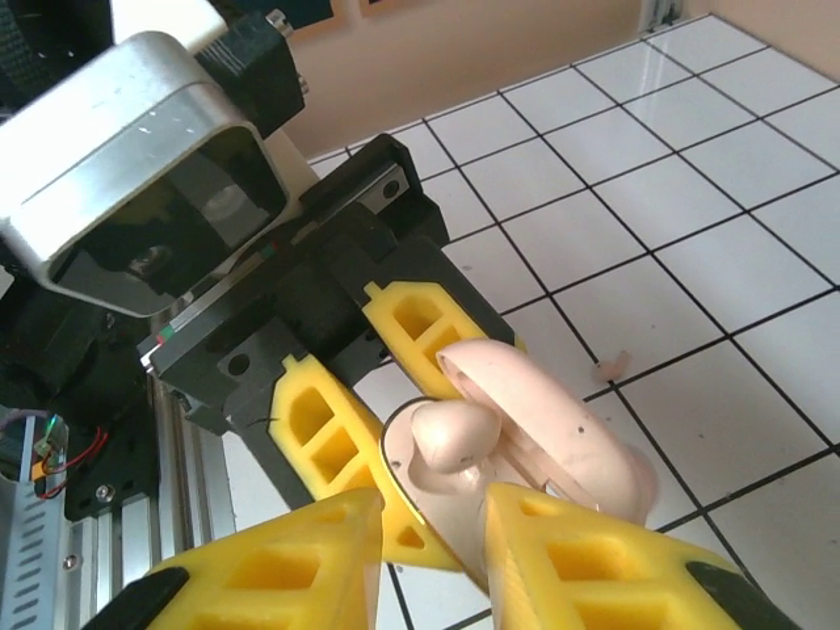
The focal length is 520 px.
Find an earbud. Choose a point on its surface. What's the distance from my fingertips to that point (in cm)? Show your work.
Where the fingertips would meet: at (431, 511), depth ≈ 9.3 cm
Earbud: at (456, 432), depth ≈ 10.5 cm
Forward = object depth − fingertip depth = 10.5 − 9.3 = 1.2 cm
Right of the fingertips ≈ 0.5 cm
Down from the fingertips ≈ -1.2 cm
Straight-line distance = √(forward² + right² + down²) = √(1.2² + 0.5² + (-1.2)²) = 1.8 cm
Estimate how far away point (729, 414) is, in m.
0.364
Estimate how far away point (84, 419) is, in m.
0.412
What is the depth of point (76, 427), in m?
0.423
